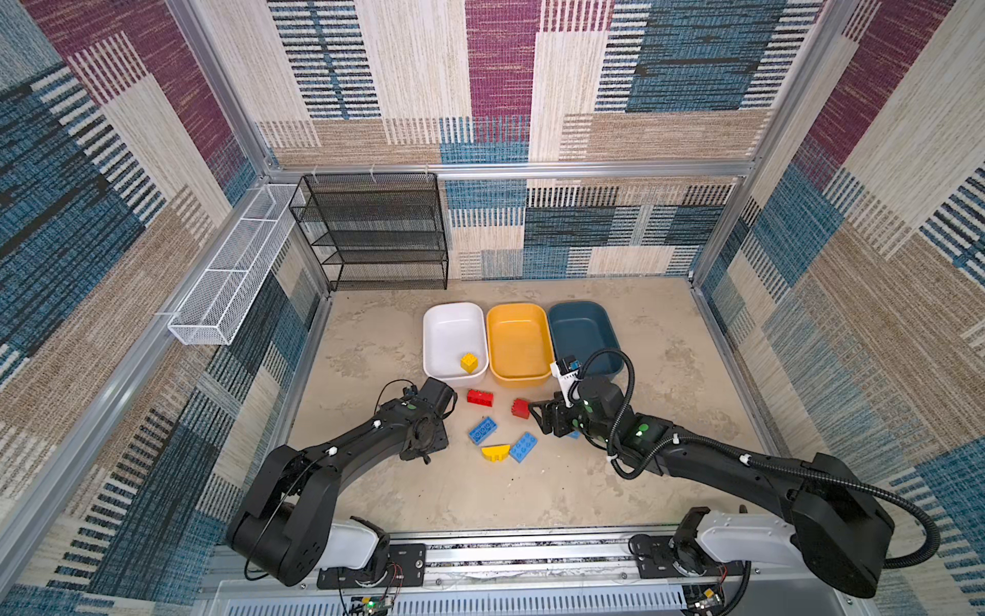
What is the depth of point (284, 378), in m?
1.042
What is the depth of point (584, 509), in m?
0.815
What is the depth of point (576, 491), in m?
0.836
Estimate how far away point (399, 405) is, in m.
0.669
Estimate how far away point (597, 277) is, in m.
1.272
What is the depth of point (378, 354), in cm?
106.4
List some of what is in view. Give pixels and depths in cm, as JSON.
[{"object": "white wire mesh basket", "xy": [271, 215], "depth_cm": 91.2}, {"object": "black wire mesh shelf", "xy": [367, 231], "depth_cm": 112.2}, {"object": "red lego long", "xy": [473, 396], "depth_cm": 95.4}, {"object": "blue lego", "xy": [526, 444], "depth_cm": 88.7}, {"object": "blue lego centre upturned", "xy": [484, 429], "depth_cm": 90.8}]
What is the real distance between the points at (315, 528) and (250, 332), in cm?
62.9
